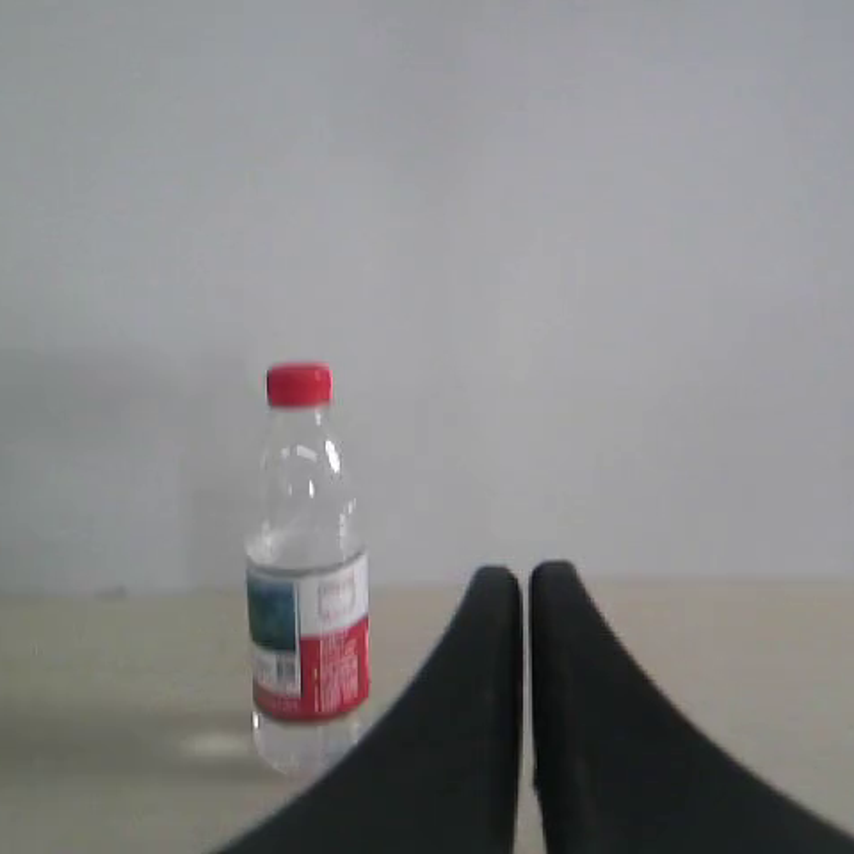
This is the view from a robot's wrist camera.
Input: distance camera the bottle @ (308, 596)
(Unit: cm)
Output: Around 44.2 centimeters.
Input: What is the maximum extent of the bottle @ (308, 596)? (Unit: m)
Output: I'd put the bottle @ (308, 596) at 0.224 meters.
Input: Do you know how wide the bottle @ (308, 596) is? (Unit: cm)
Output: 5.9 centimeters or so.
